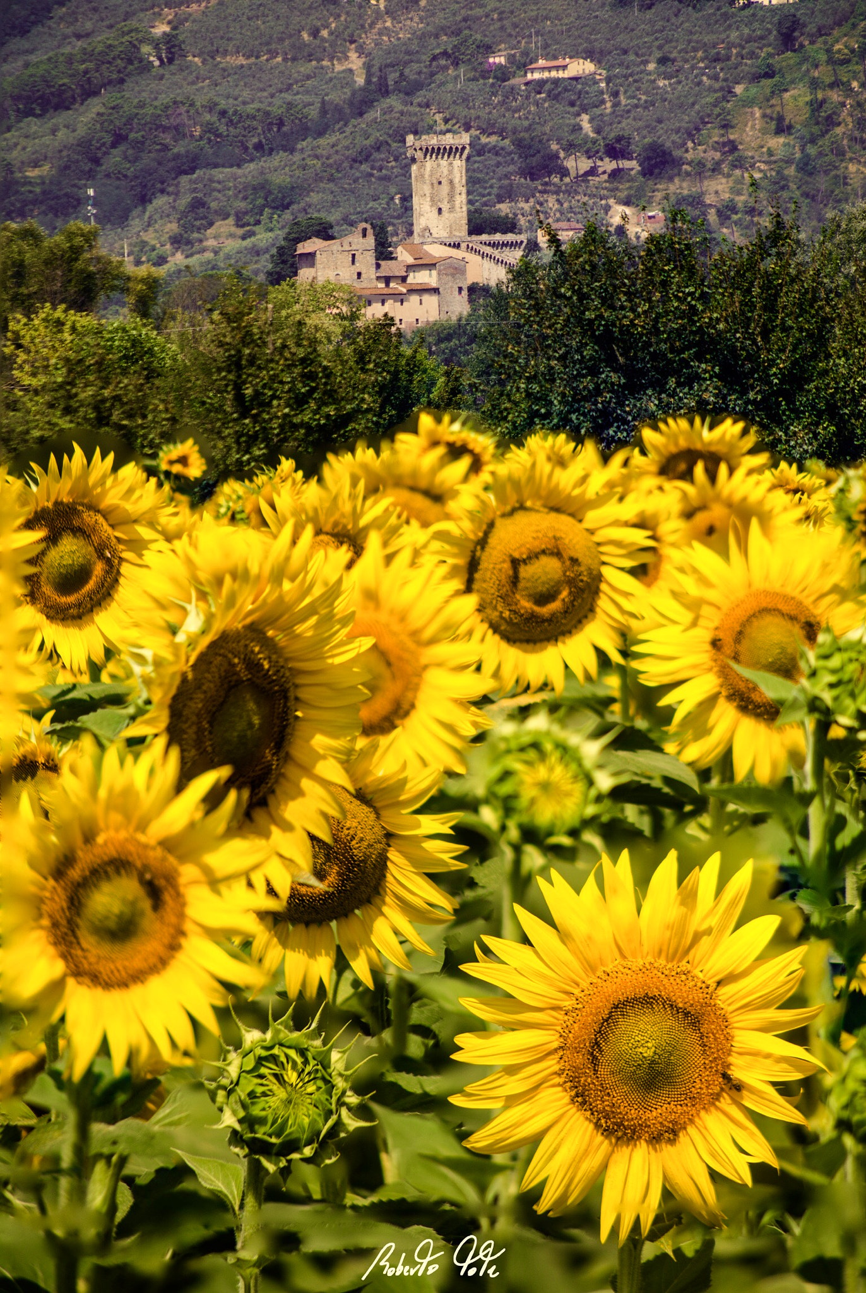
distance camera the sunflower center disc at pixel x=644, y=1048
In mm, please. Roughly is fine. Say it as you would aloud.
One thousand sixty-two millimetres

Camera-to-point x=98, y=863 range (mm)? Roughly is fine. Say it as you would aloud.
One thousand thirty-eight millimetres

More than 700 millimetres between the camera and the sunflower at pixel x=637, y=1043?
Yes

I'm wondering how far the green sunflower bud at pixel x=284, y=1095 is from the sunflower center disc at pixel x=644, y=1048. In mm, please. Roughly is fine. Say it as you would aloud.
Two hundred twelve millimetres

I want to know how far the green sunflower bud at pixel x=284, y=1095 is from the camera. In mm, please. Roughly is fine. Say it as you would aloud.
One thousand sixty-five millimetres

Which sits further from the lens, point x=558, y=548 or point x=137, y=800?
Point x=558, y=548

So is point x=68, y=533 further from the camera than 580 millimetres, would you say?
Yes

Not the pixel distance, the real one: how far is point x=68, y=533 from point x=558, y=548 (mm)? Roughly is fine. Say it as you would aloud.
Three hundred twenty-three millimetres

